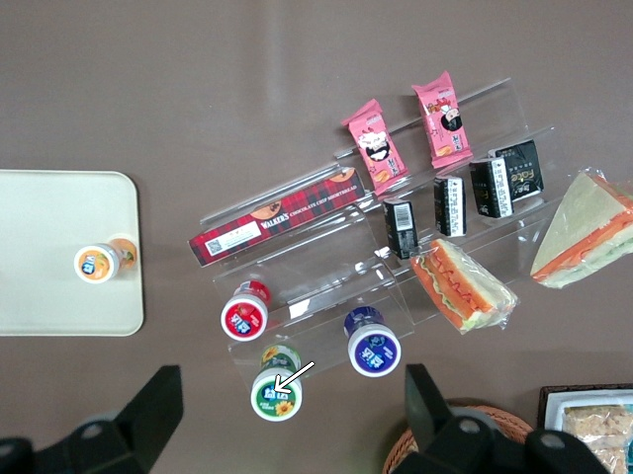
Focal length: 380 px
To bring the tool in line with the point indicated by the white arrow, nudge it left.
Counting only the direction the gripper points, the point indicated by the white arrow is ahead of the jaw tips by 23.2 centimetres.
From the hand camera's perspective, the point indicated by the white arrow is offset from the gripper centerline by 13.9 centimetres down.
